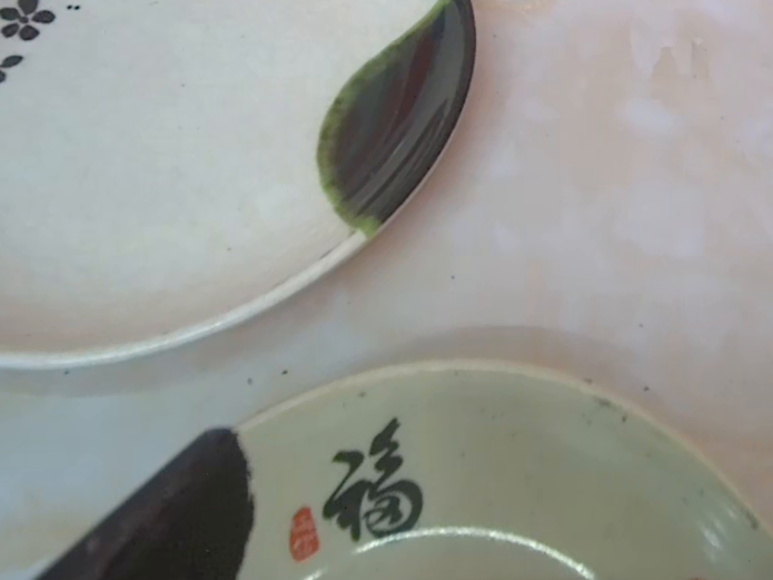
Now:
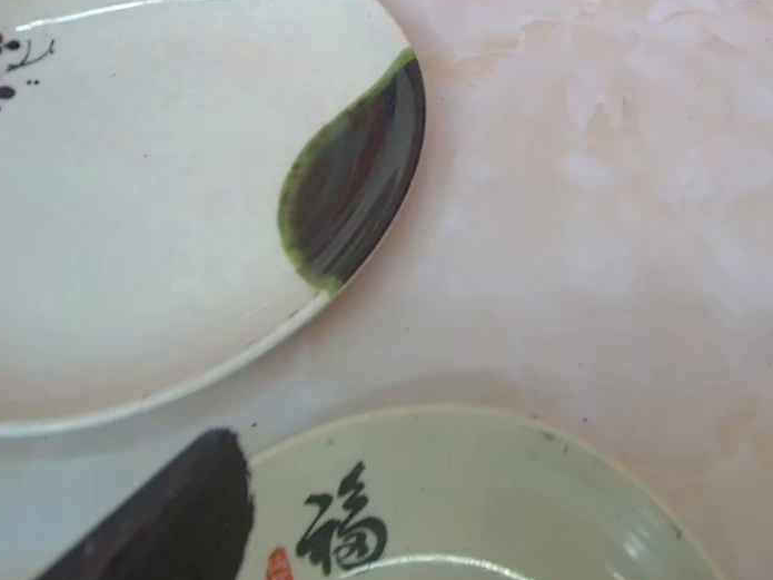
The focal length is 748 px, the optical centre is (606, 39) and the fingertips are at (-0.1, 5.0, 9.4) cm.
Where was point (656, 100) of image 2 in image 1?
[729, 46]
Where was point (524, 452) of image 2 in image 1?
[576, 419]
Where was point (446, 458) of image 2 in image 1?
[489, 420]
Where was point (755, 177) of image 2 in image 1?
out of view
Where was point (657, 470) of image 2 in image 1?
[729, 449]
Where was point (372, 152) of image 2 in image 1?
[416, 89]
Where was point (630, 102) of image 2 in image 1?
[699, 47]
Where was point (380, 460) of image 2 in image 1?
[416, 418]
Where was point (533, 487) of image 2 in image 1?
[586, 459]
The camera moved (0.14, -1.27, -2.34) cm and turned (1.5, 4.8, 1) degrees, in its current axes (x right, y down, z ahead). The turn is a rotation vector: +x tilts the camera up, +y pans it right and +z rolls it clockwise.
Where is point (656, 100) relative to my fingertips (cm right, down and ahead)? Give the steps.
In image 1: (729, 46)
Lens distortion: small, but non-square pixels can throw off triangulation
Depth ≈ 26.7 cm
Right of the camera ≈ 1.8 cm
Down from the camera ≈ 2.0 cm
Offset = (right, down, depth) − fingertips = (1.8, 2.0, 26.7) − (-0.1, 5.0, 9.4) = (1.9, -3.0, 17.3) cm
Between the fingers? no
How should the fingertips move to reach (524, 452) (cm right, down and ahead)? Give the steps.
In image 1: (576, 419)
Lens distortion: small
With the camera's turn undone = (576, 419) rotated by (-1.5, -4.8, -1) degrees = (519, 448)
Disparity in x = 519 − 524 = -5 px, too small to triangulate
Depth ≈ 17.1 cm
Right of the camera ≈ -1.9 cm
Down from the camera ≈ 8.8 cm
Offset = (right, down, depth) − fingertips = (-1.9, 8.8, 17.1) − (-0.1, 5.0, 9.4) = (-1.8, 3.8, 7.7) cm
Between the fingers? no
